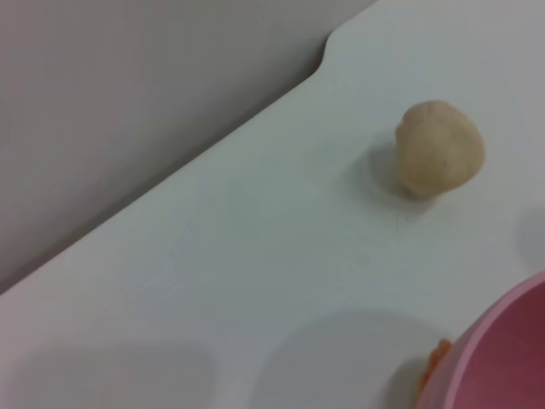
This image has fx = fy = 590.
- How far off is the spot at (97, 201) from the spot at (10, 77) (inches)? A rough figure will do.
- 5 in
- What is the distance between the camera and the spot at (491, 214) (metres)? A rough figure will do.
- 0.40 m
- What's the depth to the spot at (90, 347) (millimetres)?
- 334 mm
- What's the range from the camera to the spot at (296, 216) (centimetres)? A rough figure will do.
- 39 cm
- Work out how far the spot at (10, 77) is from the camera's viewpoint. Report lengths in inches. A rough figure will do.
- 11 in
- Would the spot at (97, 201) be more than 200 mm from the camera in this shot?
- yep
